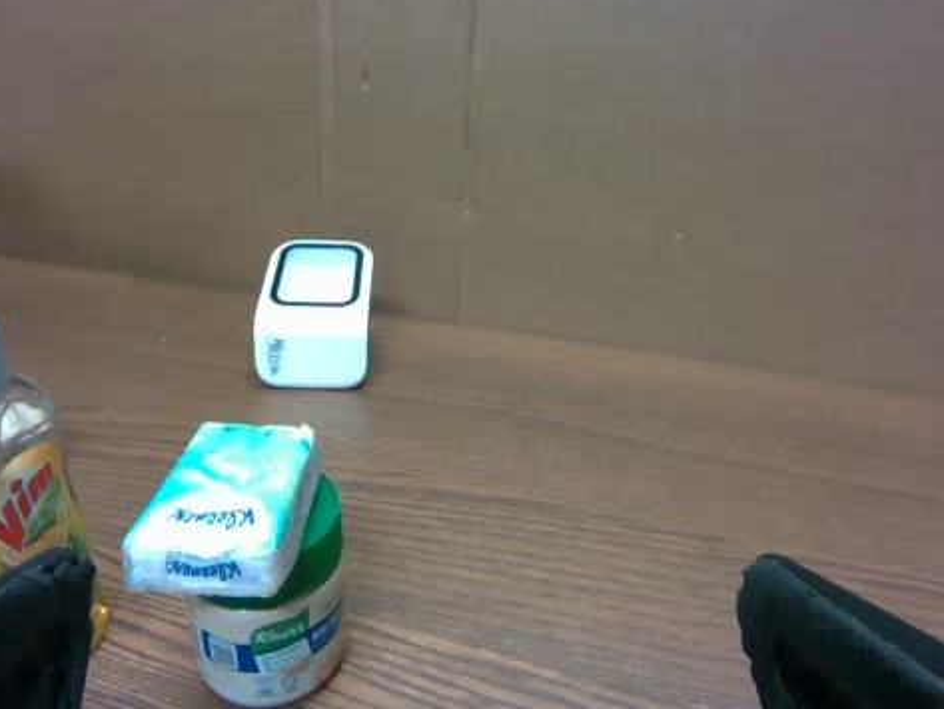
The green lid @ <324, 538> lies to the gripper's left.
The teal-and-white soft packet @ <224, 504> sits fifteen centimetres from the gripper's fingertips.
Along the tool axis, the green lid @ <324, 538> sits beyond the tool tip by thirteen centimetres.
